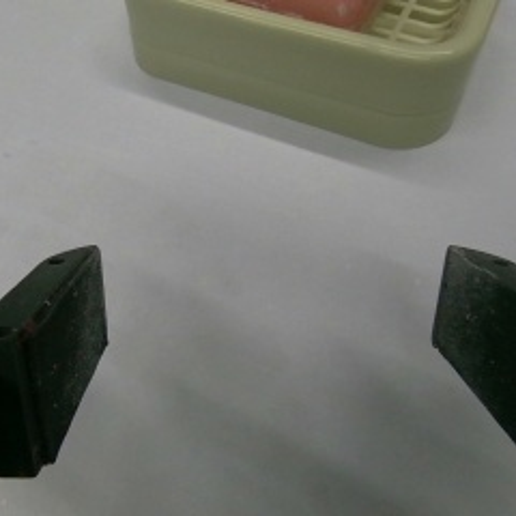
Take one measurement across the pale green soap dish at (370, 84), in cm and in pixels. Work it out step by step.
Physical span ≈ 10.7 cm
Edges: (151, 74), (467, 74)
Span in the image = 467 - 151 = 316 px
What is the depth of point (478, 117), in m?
0.158
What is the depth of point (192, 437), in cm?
11.2
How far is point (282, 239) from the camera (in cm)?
13.8
